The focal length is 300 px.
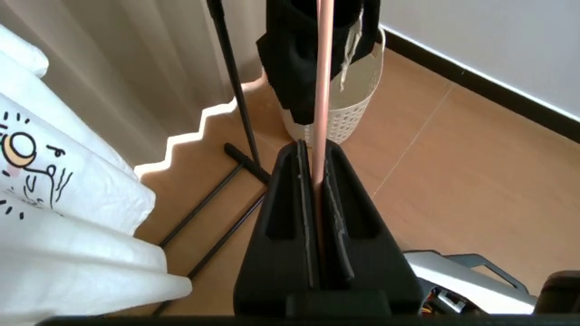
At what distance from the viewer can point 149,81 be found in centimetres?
100.9

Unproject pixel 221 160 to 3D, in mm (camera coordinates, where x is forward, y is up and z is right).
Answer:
(1244, 8, -272)

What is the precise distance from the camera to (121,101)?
3.056 feet

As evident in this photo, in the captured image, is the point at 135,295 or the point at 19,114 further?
the point at 135,295

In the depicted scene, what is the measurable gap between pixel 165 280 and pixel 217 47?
0.83 meters

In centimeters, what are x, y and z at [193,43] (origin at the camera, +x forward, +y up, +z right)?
(104.7, 42.3, -32.9)

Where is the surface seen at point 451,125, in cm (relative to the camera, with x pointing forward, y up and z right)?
(131.9, 16.6, 73.7)

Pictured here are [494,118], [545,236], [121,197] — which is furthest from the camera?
[494,118]

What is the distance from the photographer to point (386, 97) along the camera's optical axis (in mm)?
1399

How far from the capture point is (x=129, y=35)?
0.86 meters

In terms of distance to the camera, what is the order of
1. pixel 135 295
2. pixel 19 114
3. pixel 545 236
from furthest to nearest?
pixel 545 236
pixel 135 295
pixel 19 114

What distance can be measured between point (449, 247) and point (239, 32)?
3.764 feet

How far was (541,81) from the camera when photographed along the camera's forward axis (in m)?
1.20

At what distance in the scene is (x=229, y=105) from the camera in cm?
137.8

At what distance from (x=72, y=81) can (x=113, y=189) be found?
1.069 feet

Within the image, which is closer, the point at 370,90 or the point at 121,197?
the point at 121,197

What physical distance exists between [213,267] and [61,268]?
26.50 inches

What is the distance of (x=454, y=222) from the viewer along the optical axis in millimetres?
1111

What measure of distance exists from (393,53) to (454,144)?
0.58 m

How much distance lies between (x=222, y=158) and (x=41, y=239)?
857mm

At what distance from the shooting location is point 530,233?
108.5cm

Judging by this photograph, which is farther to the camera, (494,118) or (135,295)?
(494,118)

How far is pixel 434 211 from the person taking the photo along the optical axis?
1131mm
